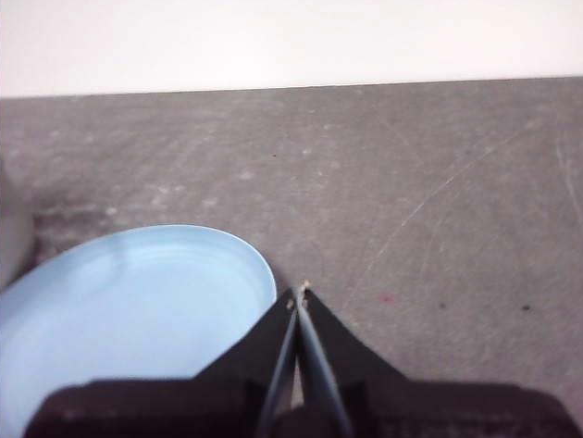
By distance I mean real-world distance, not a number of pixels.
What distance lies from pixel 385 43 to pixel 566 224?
45.2 cm

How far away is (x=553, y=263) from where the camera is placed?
0.305 m

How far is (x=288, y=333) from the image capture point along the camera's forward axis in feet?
0.328

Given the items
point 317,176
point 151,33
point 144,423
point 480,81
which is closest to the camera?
point 144,423

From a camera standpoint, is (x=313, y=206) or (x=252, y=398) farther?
(x=313, y=206)

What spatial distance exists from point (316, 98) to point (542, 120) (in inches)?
12.83

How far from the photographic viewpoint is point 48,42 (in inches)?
30.68

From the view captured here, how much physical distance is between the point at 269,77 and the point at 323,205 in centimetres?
42.1

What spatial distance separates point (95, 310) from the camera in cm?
30.9

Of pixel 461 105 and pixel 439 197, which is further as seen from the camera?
pixel 461 105

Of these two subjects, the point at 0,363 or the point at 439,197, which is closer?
the point at 0,363

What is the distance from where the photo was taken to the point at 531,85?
2.075 ft

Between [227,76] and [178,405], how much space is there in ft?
2.510

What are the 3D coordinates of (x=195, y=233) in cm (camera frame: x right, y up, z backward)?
(-7.9, -1.2, -34.7)

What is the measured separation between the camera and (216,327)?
28.6cm

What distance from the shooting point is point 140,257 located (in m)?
0.347

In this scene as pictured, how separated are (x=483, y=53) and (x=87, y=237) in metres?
0.627

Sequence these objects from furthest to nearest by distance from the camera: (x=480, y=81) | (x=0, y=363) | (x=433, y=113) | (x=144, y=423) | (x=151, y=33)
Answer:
(x=151, y=33), (x=480, y=81), (x=433, y=113), (x=0, y=363), (x=144, y=423)

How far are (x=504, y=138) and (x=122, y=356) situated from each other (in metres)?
0.455

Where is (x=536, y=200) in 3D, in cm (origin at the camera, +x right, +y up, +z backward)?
(22.0, 1.7, -37.3)

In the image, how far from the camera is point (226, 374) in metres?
0.079

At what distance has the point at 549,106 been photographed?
0.555m

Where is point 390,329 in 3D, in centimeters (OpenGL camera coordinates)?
(6.5, -7.2, -27.1)
